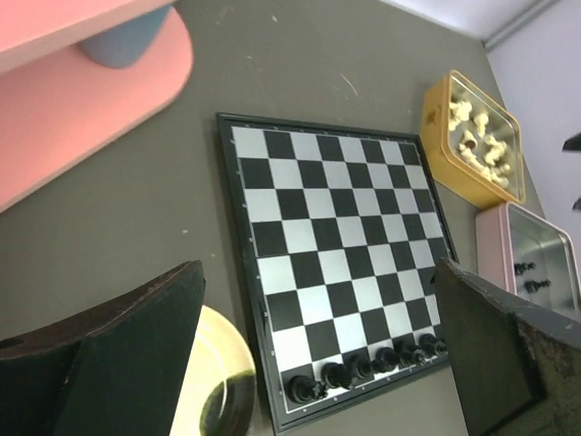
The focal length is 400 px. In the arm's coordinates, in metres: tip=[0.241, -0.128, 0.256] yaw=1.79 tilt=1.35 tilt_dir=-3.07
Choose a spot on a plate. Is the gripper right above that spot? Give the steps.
Plate: at (214, 407)
Going straight down, the gripper lands at: (169, 343)
Offset right in the image ≈ 0.048 m
Offset up in the image ≈ -0.049 m
Image right, in the arm's axes = (cos(yaw), sin(yaw)) = (cos(1.79), sin(1.79)) = (-0.217, 0.976)
Image up, in the arm's axes = (-sin(yaw), cos(yaw)) = (-0.976, -0.217)
Move = offset right × image right + offset up × image up = 0.048 × (-0.217, 0.976) + (-0.049) × (-0.976, -0.217) = (0.037, 0.057) m
New position = tip + move = (0.241, -0.128) + (0.037, 0.057) = (0.278, -0.071) m
Distance to move = √(0.037² + 0.057²) = 0.068 m
Lined up (within 0.02 m)? 0.068 ≥ 0.02, so no
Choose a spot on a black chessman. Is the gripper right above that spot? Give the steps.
Black chessman: at (303, 389)
Going straight down, the gripper lands at: (169, 343)
Offset right in the image ≈ 0.119 m
Offset up in the image ≈ -0.034 m
Image right, in the arm's axes = (cos(yaw), sin(yaw)) = (cos(1.79), sin(1.79)) = (-0.217, 0.976)
Image up, in the arm's axes = (-sin(yaw), cos(yaw)) = (-0.976, -0.217)
Move = offset right × image right + offset up × image up = 0.119 × (-0.217, 0.976) + (-0.034) × (-0.976, -0.217) = (0.007, 0.124) m
New position = tip + move = (0.241, -0.128) + (0.007, 0.124) = (0.248, -0.004) m
Distance to move = √(0.007² + 0.124²) = 0.124 m
Lined up (within 0.02 m)? 0.124 ≥ 0.02, so no
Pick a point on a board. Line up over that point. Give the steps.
Board: at (342, 231)
Going straight down, the gripper lands at: (169, 343)
Offset right in the image ≈ 0.169 m
Offset up in the image ≈ 0.133 m
Image right, in the arm's axes = (cos(yaw), sin(yaw)) = (cos(1.79), sin(1.79)) = (-0.217, 0.976)
Image up, in the arm's axes = (-sin(yaw), cos(yaw)) = (-0.976, -0.217)
Move = offset right × image right + offset up × image up = 0.169 × (-0.217, 0.976) + 0.133 × (-0.976, -0.217) = (-0.166, 0.136) m
New position = tip + move = (0.241, -0.128) + (-0.166, 0.136) = (0.075, 0.008) m
Distance to move = √((-0.166)² + 0.136²) = 0.215 m
Lined up before moving (within 0.02 m)? 0.215 ≥ 0.02, so no
